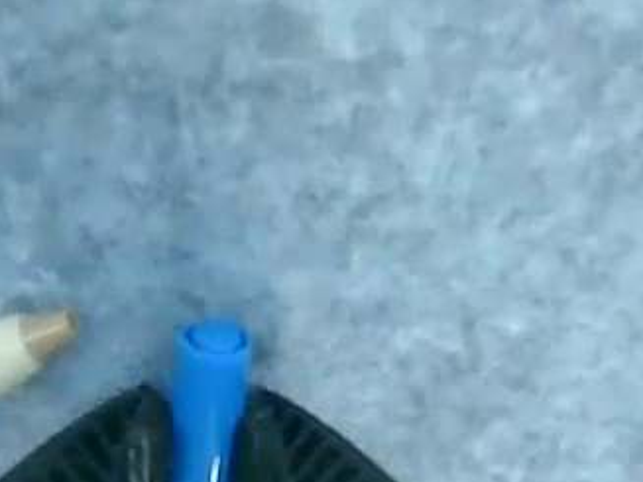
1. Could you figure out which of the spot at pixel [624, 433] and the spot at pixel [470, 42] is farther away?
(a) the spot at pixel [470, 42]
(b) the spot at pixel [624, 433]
b
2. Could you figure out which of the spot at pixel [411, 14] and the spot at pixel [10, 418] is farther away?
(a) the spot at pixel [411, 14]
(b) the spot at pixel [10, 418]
b
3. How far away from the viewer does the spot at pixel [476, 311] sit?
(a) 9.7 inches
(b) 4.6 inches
b
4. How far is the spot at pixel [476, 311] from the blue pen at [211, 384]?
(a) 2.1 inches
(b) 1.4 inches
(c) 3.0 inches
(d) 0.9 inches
b
